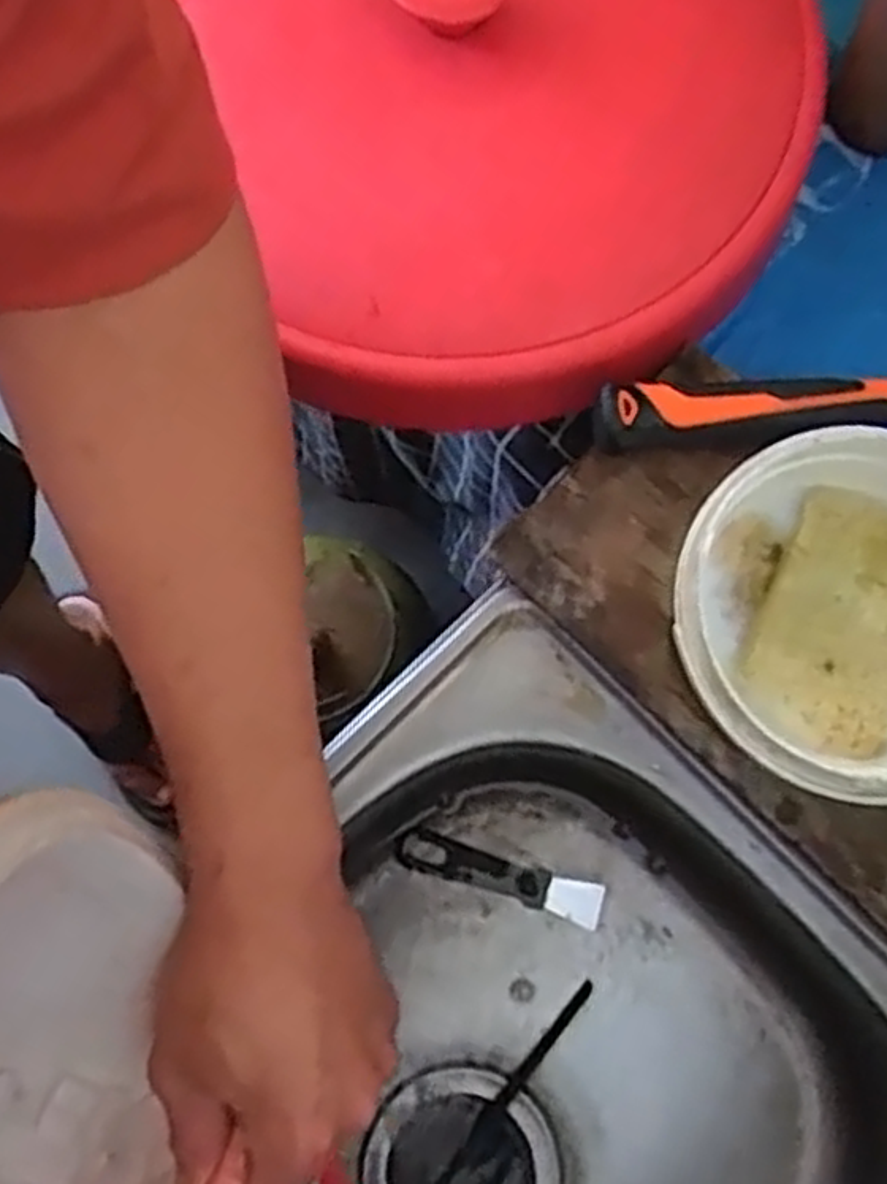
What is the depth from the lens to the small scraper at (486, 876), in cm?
63.4
